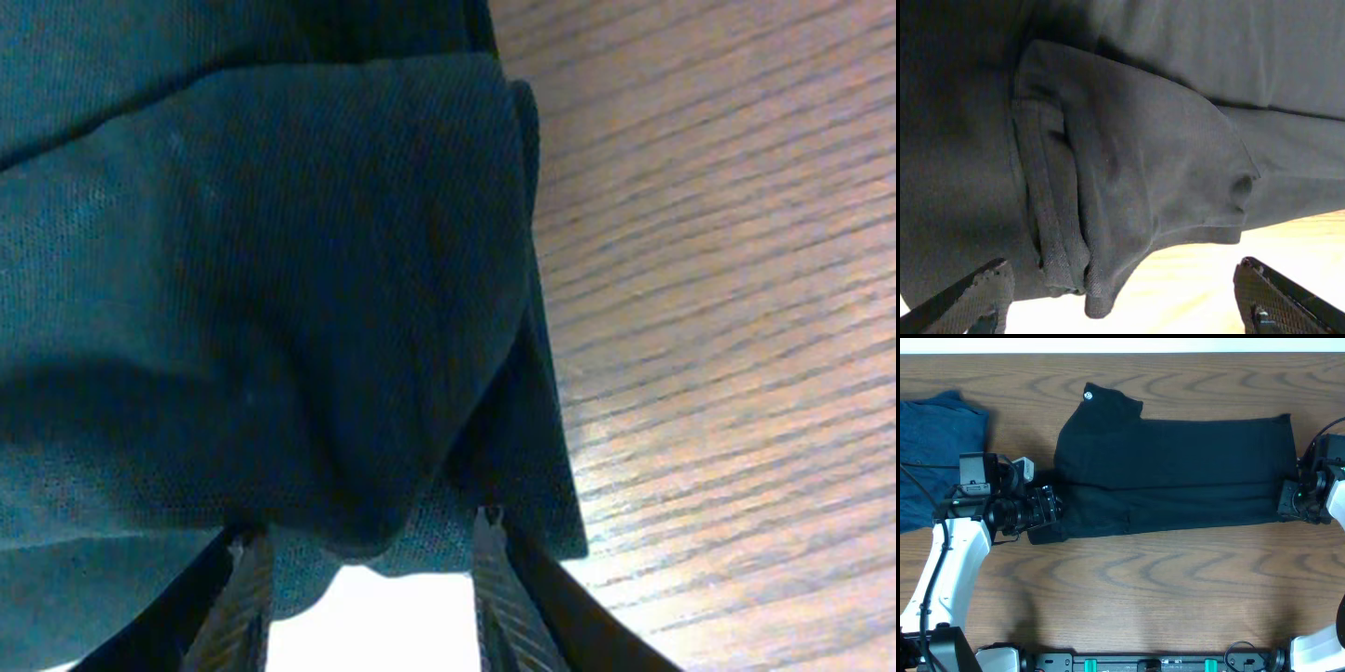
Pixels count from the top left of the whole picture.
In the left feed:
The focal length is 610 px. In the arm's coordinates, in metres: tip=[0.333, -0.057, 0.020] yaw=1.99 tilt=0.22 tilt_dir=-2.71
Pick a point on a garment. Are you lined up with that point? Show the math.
Garment: pixel (335, 373)
Going straight down, the gripper lands at: (366, 530)
Offset right in the picture ≈ -0.005 m
Offset up in the picture ≈ 0.026 m
Picture right, in the arm's axes = (cos(yaw), sin(yaw)) = (cos(1.99), sin(1.99)) = (-0.407, 0.913)
Picture up, in the arm's axes = (-sin(yaw), cos(yaw)) = (-0.913, -0.407)
Move = offset right * picture right + offset up * picture up = -0.005 * (-0.407, 0.913) + 0.026 * (-0.913, -0.407) = (-0.022, -0.015) m
Goal = tip + move = (0.333, -0.057) + (-0.022, -0.015) = (0.311, -0.072) m
Length of the move = sqrt((-0.022)^2 + (-0.015)^2) = 0.027 m
Lined up (within 0.02 m)? 0.027 >= 0.02, so no
